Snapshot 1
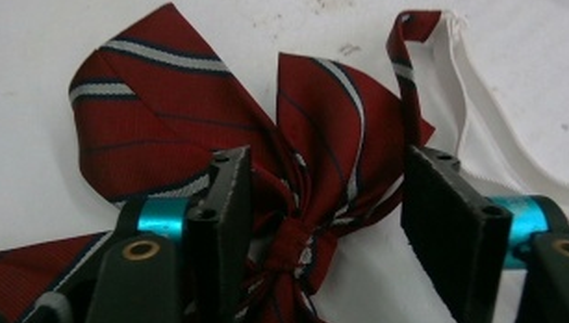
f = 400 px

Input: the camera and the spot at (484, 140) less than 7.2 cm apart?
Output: No.
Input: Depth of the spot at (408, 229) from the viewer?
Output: 9.4 cm.
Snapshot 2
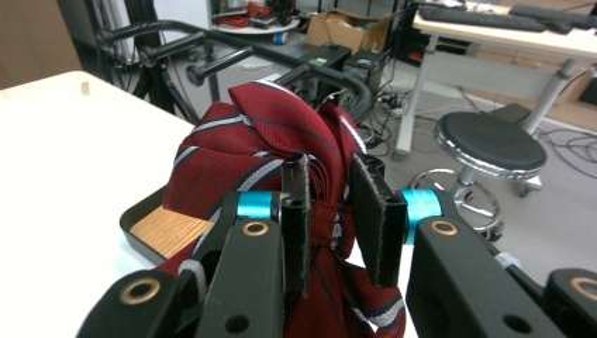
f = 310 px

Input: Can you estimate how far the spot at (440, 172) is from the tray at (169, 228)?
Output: 123.6 cm.
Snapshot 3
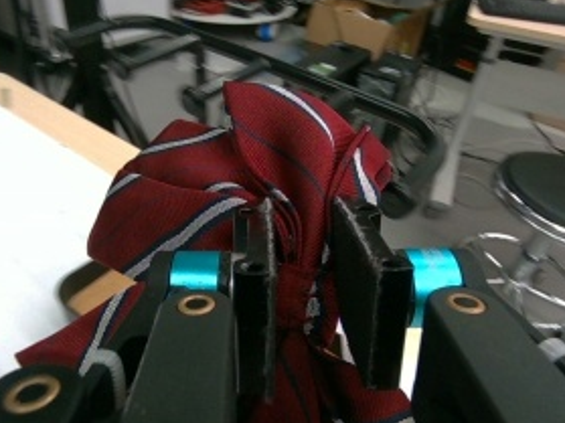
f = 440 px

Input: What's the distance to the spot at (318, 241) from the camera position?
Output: 10.8 cm.
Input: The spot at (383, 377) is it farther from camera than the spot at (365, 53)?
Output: No.
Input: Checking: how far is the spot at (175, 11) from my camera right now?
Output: 258.8 cm.
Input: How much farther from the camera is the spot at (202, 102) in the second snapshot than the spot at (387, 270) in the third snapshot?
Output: 183.6 cm.
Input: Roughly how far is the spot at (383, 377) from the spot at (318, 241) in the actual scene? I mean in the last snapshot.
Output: 3.6 cm.
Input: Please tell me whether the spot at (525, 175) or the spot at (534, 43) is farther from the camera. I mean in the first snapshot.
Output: The spot at (534, 43).
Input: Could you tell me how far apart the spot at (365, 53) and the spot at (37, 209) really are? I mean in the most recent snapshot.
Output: 154.2 cm.
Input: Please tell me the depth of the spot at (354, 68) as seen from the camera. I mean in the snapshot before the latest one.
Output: 160.9 cm.
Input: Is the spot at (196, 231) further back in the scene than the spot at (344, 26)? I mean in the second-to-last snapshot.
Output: No.
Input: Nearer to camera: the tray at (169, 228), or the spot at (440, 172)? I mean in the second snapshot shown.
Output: The tray at (169, 228).
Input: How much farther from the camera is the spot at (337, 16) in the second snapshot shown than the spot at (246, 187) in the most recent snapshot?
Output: 250.7 cm.
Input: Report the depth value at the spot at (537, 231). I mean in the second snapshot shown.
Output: 129.6 cm.
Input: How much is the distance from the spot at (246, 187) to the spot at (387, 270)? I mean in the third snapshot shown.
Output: 5.8 cm.
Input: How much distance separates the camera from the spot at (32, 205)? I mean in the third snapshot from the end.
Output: 12.5 cm.
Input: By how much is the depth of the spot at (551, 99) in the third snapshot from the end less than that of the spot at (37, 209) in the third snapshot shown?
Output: 24.1 cm.
